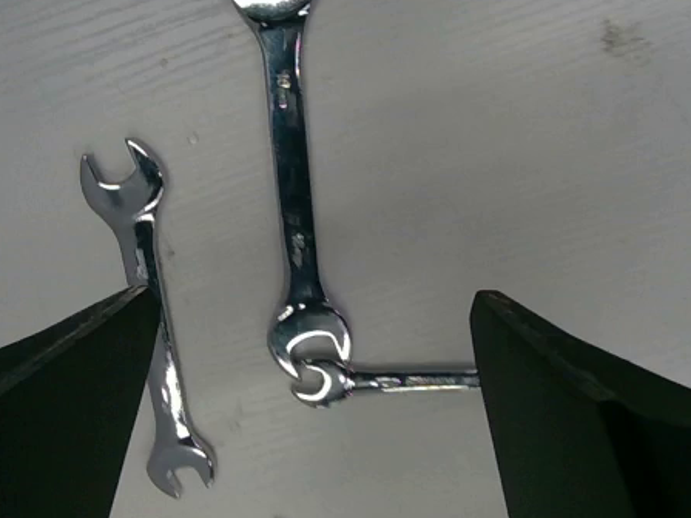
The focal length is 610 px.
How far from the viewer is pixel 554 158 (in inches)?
9.37

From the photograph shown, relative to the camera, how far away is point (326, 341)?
0.257 meters

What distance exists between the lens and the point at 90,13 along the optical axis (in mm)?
212

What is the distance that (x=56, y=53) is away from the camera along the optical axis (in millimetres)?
216

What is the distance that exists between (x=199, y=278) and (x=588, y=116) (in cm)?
16.7

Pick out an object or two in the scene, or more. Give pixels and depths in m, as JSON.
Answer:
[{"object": "short wrench", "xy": [167, 386], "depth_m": 0.259}, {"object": "thin wrench", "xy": [395, 383], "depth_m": 0.264}, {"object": "long wrench", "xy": [292, 162], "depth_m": 0.233}]

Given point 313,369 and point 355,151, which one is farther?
point 313,369

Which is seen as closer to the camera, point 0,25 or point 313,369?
point 0,25

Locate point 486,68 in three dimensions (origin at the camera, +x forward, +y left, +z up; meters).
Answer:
(0.226, -0.053, 0.072)

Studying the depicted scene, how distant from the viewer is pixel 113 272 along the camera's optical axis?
24.3 centimetres

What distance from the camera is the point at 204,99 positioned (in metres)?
0.224

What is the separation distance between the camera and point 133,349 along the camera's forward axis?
13.7cm

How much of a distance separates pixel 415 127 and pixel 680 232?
0.395 ft

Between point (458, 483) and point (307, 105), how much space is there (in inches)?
7.22

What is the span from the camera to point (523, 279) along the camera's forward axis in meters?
0.253

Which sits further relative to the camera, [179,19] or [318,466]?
[318,466]

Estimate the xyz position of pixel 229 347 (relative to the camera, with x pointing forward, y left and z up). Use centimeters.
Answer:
(25.5, 4.9, -3.7)

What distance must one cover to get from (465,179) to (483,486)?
0.475ft
